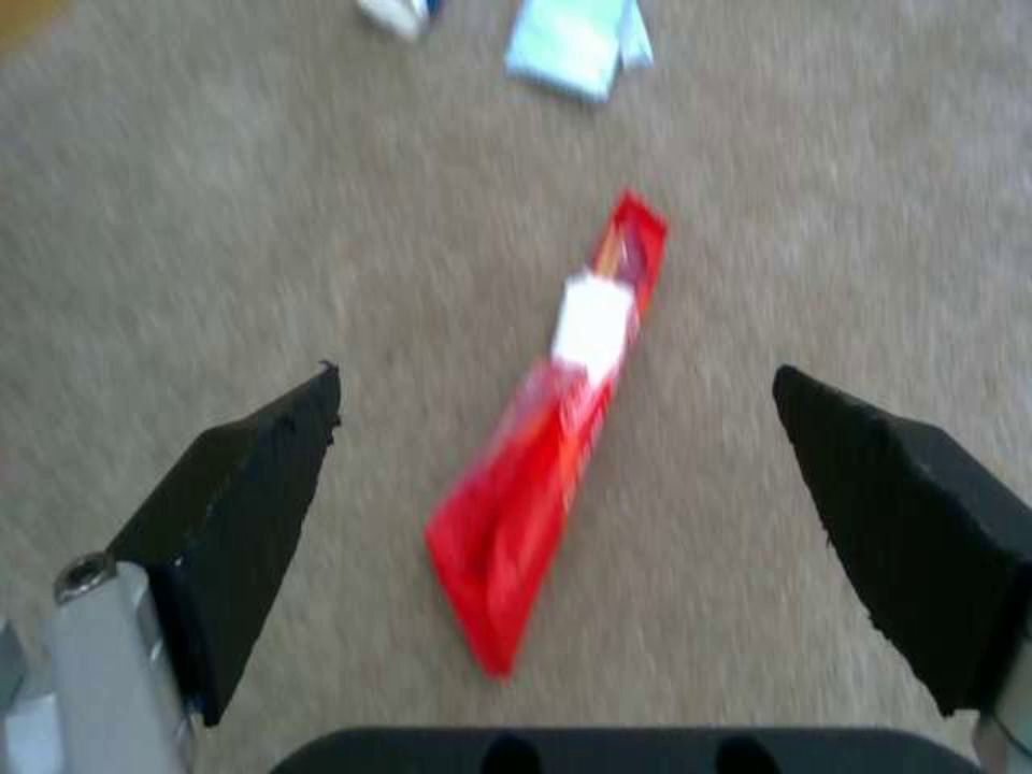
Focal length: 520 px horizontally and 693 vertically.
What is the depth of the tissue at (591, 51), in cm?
38.7
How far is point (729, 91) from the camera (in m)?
0.372
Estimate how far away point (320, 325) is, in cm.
33.2
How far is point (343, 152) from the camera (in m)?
0.379
